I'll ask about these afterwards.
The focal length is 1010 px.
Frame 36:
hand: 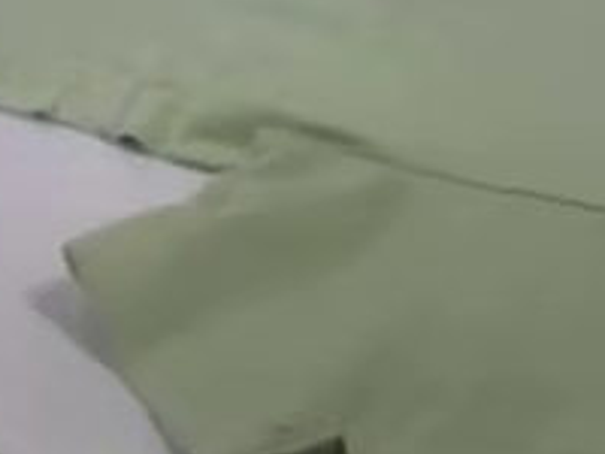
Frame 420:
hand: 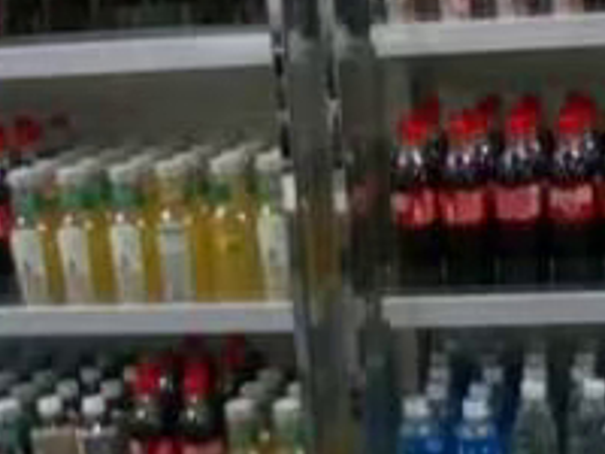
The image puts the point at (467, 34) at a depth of 49.8 inches.
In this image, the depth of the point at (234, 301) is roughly 55.6 inches.
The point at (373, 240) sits 53.0 inches from the camera.
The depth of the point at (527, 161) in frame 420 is 50.4 inches.
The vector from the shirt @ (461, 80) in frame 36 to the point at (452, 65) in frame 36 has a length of 0.6 inches.
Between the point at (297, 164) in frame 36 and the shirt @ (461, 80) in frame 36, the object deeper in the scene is the shirt @ (461, 80) in frame 36.
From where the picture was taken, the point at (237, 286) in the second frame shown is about 55.9 inches away.
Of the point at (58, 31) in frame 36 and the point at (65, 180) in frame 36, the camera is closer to the point at (65, 180) in frame 36.
